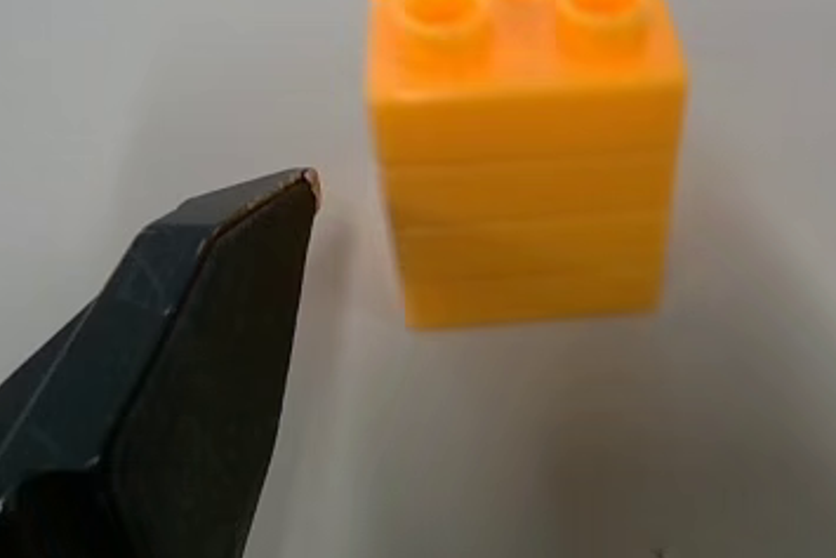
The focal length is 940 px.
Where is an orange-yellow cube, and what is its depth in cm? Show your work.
Pixel: (521, 109)
Edge pixels: (372, 117), (687, 102)
Apparent span = √((687 − 372)² + (117 − 102)²) = 315 px
Actual span ≈ 3.1 cm
Distance from the camera = focal length × actual span / apparent span = 940 × 3.1 / 315 = 9.3 cm
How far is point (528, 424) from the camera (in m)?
0.105
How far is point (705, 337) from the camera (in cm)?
11.1
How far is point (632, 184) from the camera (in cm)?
10.2
